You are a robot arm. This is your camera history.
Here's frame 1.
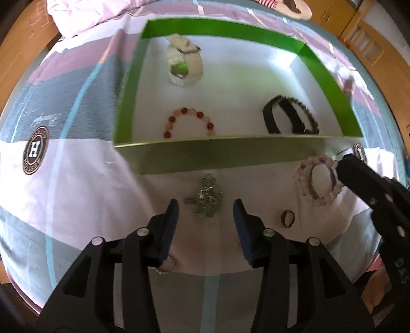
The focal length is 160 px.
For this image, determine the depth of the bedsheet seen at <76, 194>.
131 mm.
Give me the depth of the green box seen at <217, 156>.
123 mm.
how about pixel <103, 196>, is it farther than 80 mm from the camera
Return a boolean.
True
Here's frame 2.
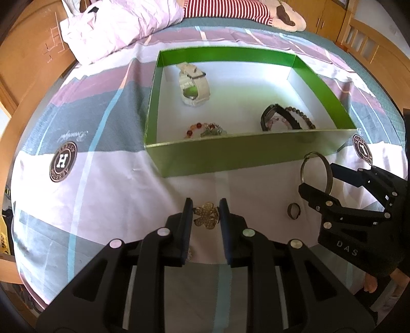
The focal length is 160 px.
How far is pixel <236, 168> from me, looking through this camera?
189 mm.
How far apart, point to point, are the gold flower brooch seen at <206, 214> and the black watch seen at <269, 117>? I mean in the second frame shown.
176 mm.
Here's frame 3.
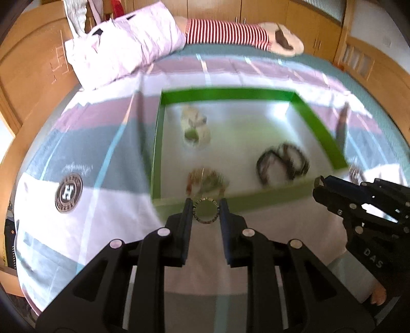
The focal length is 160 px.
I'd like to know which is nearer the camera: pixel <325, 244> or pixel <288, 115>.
Pixel <325, 244>.
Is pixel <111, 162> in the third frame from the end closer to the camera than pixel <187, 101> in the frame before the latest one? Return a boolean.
True
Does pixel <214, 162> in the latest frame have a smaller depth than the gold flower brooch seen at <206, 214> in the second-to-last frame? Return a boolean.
False
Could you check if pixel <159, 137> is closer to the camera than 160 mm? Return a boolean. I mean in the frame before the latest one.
False
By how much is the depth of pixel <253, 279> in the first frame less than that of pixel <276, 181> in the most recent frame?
100 mm.
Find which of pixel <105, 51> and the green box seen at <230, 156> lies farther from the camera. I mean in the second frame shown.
Pixel <105, 51>.
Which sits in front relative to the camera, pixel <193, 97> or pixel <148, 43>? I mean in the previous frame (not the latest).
Pixel <193, 97>.
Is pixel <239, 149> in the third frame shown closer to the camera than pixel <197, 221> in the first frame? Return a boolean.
False
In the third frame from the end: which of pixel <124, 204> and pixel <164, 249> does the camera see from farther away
Pixel <124, 204>.
